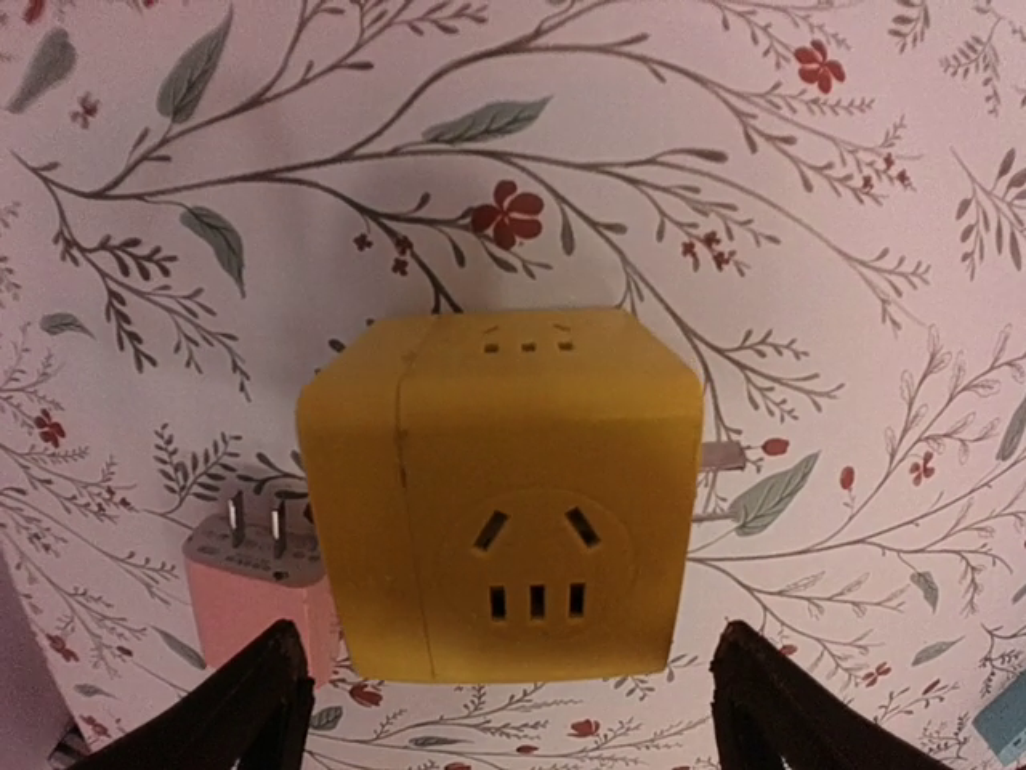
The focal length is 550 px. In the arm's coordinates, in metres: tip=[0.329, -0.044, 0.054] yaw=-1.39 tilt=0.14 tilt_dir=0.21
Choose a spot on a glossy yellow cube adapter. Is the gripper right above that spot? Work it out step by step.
Glossy yellow cube adapter: at (500, 461)
Where the gripper would land: (510, 659)
Gap right in the picture: about -0.002 m
Gap up in the picture: about 0.044 m
Picture right, in the arm's axes = (cos(yaw), sin(yaw)) = (cos(-1.39), sin(-1.39)) = (0.180, -0.984)
Picture up, in the arm's axes = (-sin(yaw), cos(yaw)) = (0.984, 0.180)
Move = gap right * picture right + gap up * picture up = -0.002 * (0.180, -0.984) + 0.044 * (0.984, 0.180) = (0.043, 0.010) m
Target = tip + move = (0.329, -0.044) + (0.043, 0.010) = (0.372, -0.034) m
Distance to move = sqrt(0.043^2 + 0.010^2) = 0.044 m
Lined up (within 0.02 m)? 0.044 >= 0.02, so no
